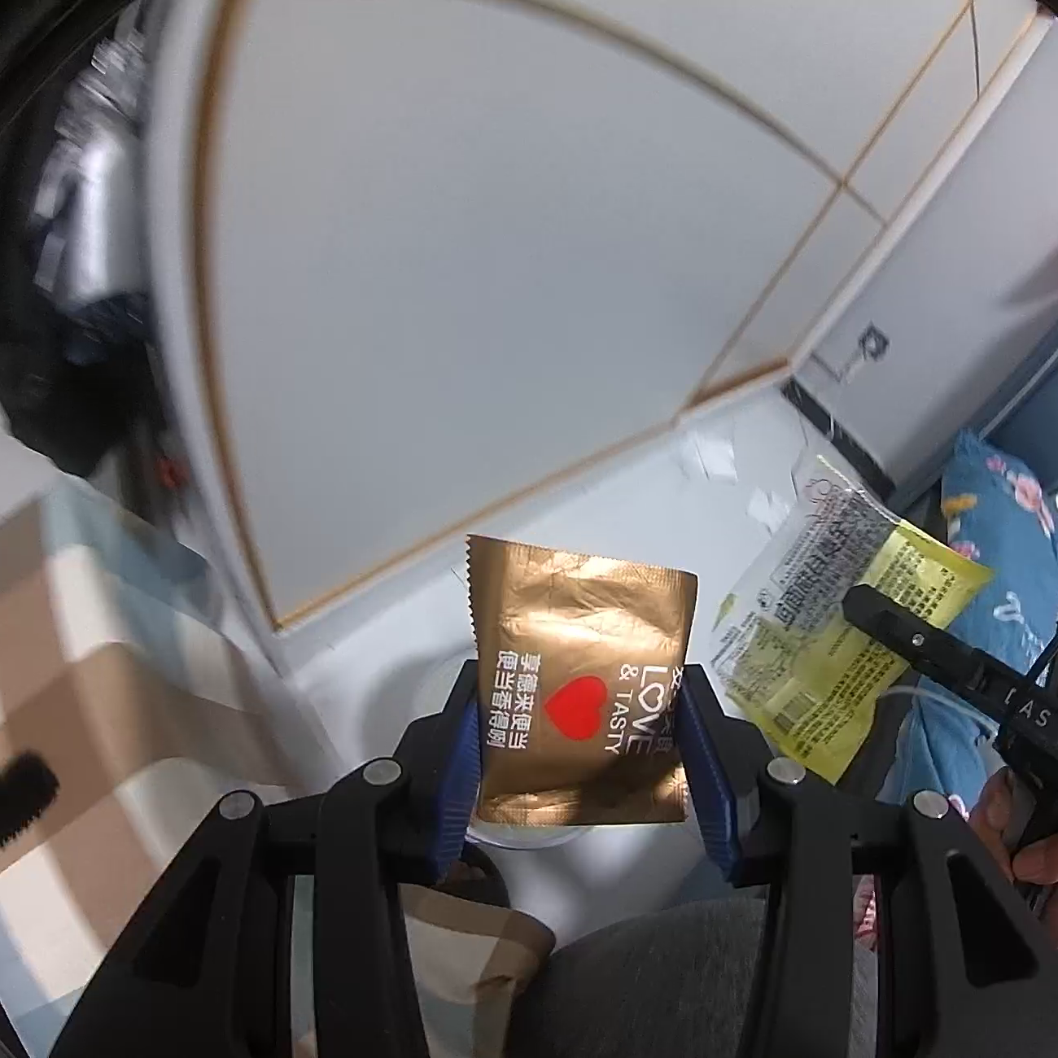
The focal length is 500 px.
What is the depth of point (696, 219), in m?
0.393
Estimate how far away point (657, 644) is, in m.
0.105
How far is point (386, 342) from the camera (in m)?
0.285
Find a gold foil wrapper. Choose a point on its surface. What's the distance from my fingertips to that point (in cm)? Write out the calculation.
Where the fingertips would meet: pixel (577, 685), depth ≈ 13.1 cm
Gold foil wrapper: pixel (582, 652), depth ≈ 10.1 cm
Ahead = object depth - fingertip depth = 10.1 - 13.1 = -3.0 cm
Right of the fingertips ≈ 0.1 cm
Down from the fingertips ≈ -1.5 cm
Distance = sqrt(ahead^2 + right^2 + down^2) = sqrt((-3.0)^2 + 0.1^2 + (-1.5)^2) = 3.4 cm
